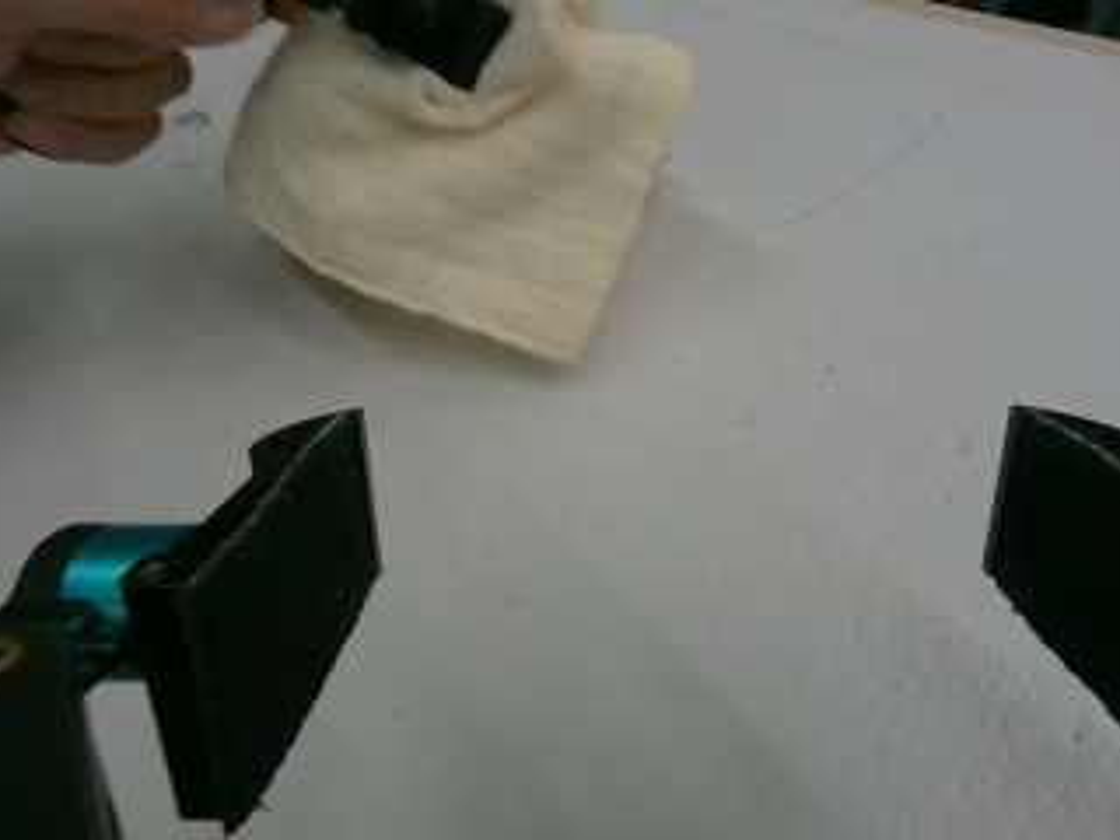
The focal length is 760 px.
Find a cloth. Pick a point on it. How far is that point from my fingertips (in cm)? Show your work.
Where the fingertips would meet: at (661, 463), depth ~ 11.2 cm
Cloth: at (456, 197), depth ~ 21.9 cm
Forward = object depth - fingertip depth = 21.9 - 11.2 = 10.7 cm
Right of the fingertips ~ -5.0 cm
Down from the fingertips ~ -7.0 cm
Total distance = sqrt(forward**2 + right**2 + down**2) = sqrt(10.7**2 + (-5.0)**2 + (-7.0)**2) = 13.7 cm
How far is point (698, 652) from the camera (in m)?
0.160
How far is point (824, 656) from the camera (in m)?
0.157
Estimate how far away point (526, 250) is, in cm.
22.1
